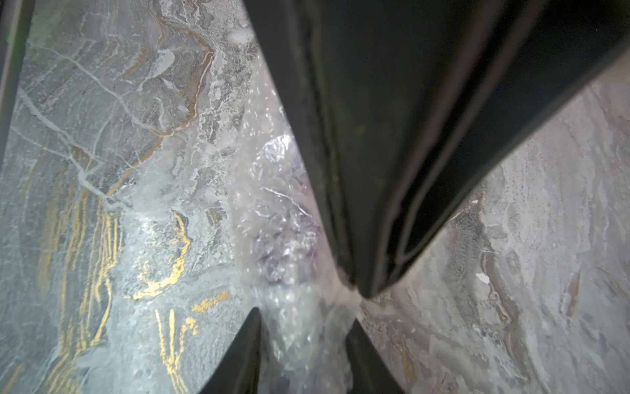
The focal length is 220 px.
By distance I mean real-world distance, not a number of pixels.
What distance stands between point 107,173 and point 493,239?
1.004ft

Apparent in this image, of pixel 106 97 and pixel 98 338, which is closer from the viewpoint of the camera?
pixel 98 338

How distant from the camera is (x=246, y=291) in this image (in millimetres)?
143

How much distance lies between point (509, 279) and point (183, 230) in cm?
26.2

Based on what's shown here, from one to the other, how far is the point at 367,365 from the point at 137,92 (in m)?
0.210

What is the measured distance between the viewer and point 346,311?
9.0 centimetres

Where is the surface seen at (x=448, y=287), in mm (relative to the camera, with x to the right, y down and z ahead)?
(115, 69, 173)

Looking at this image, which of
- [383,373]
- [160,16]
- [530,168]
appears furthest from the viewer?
[530,168]

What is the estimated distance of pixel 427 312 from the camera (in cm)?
16.4

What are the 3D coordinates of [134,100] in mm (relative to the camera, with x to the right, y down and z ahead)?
(-124, -64, 162)

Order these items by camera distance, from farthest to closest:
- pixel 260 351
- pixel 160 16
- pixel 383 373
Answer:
1. pixel 160 16
2. pixel 260 351
3. pixel 383 373

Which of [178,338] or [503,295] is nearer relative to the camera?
[178,338]

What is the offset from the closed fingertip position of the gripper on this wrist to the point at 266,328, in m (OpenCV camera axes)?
(-0.016, 0.005, 0.002)

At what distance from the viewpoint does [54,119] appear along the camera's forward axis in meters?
0.148

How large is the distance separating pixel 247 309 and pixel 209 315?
0.074 ft

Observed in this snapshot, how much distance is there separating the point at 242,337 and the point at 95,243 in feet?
0.402

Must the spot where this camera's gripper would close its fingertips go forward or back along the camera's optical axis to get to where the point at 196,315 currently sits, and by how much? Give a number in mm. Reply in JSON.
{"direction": "forward", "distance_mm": 39}

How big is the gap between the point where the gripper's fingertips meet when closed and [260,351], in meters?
0.022

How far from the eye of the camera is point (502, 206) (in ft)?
0.677

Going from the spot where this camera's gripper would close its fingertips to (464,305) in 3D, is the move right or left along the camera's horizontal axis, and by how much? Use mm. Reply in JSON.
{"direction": "right", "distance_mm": 126}

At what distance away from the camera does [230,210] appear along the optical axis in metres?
0.156

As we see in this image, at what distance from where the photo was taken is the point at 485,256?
0.188m

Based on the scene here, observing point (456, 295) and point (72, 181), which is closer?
point (72, 181)

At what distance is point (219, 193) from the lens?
0.157 m

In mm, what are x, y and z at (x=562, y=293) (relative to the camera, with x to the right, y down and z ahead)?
(229, 81, 193)

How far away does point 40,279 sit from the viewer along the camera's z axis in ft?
0.408

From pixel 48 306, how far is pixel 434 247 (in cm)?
25.6
